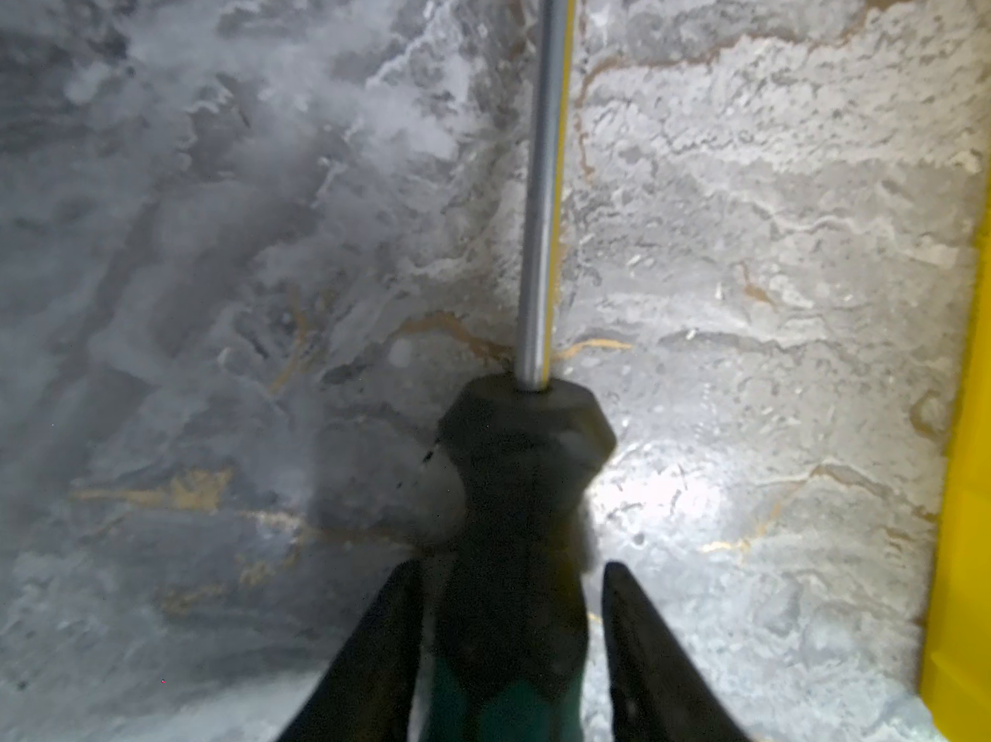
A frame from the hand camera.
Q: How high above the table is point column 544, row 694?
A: 2.3 cm
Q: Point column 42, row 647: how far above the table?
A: 0.0 cm
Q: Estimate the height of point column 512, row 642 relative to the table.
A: 2.0 cm
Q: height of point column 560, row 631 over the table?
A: 1.9 cm
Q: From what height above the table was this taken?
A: 8.4 cm
